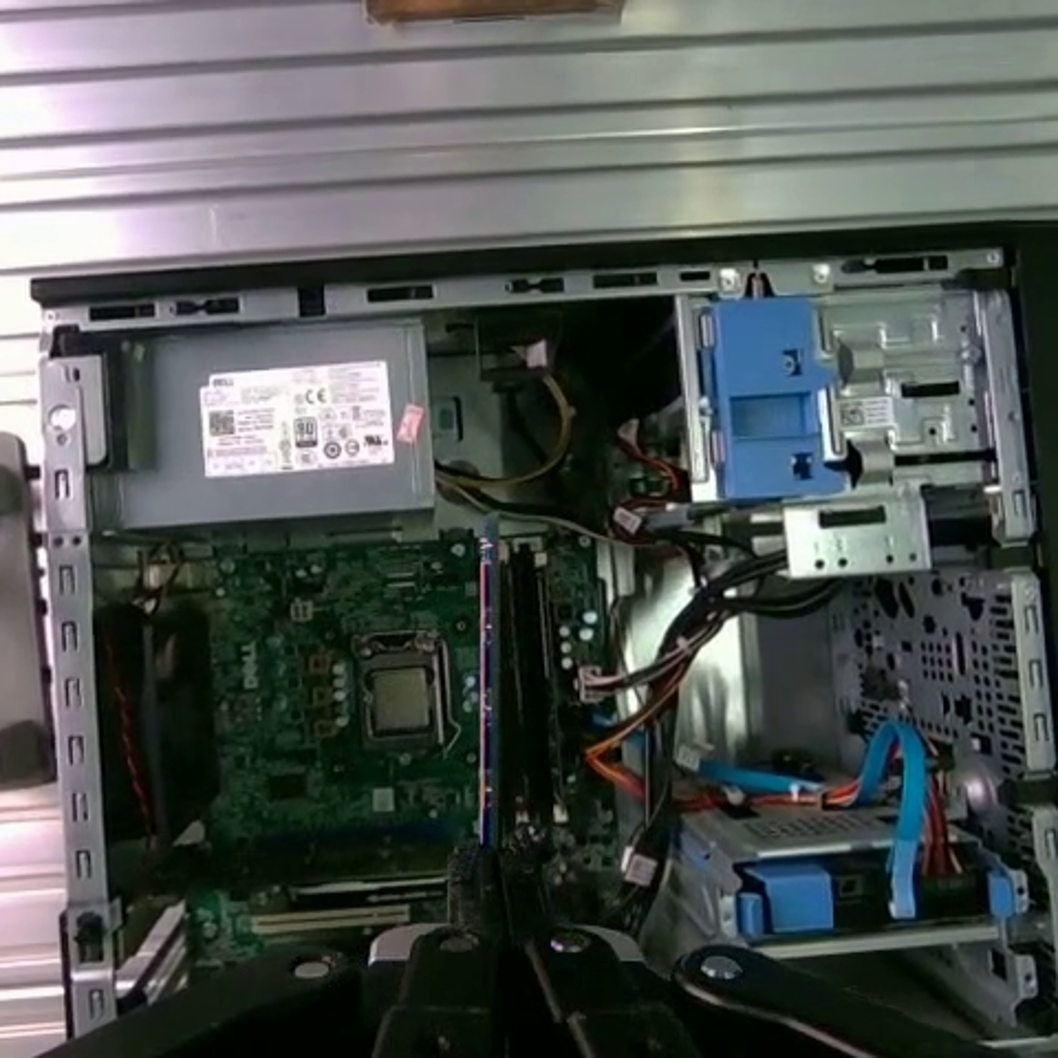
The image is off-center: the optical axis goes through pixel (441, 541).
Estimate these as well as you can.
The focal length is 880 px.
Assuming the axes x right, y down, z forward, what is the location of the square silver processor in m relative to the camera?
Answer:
(-0.025, 0.090, 0.491)
